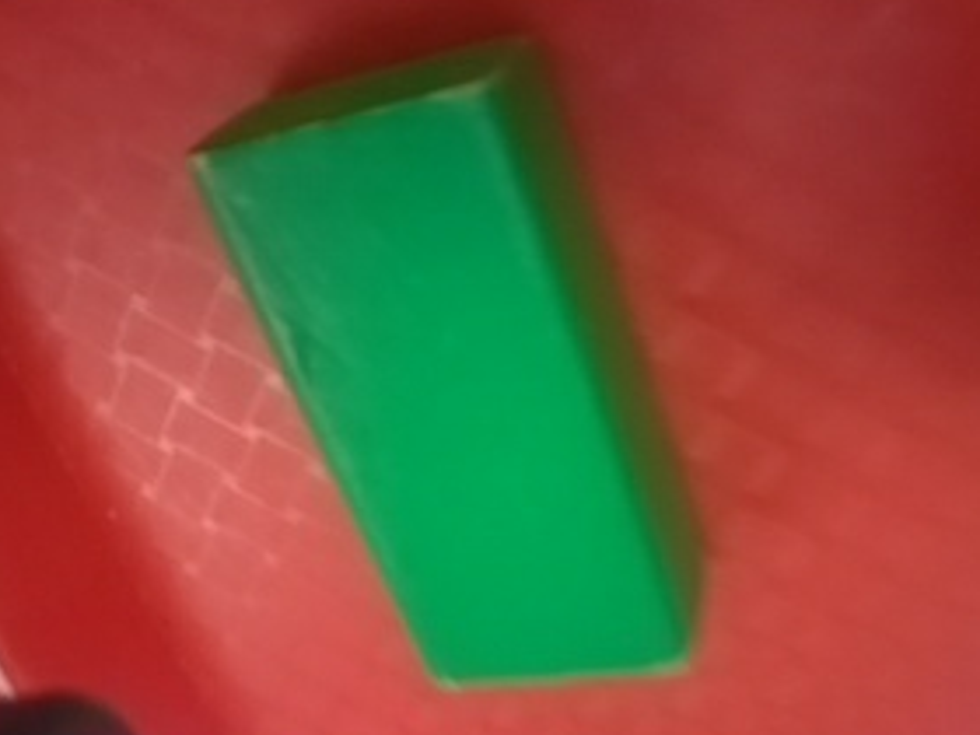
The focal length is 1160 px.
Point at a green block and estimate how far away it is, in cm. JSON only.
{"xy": [463, 362], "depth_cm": 10.1}
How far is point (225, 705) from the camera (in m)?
0.15
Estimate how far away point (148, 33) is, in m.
0.11
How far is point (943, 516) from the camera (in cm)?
11.6
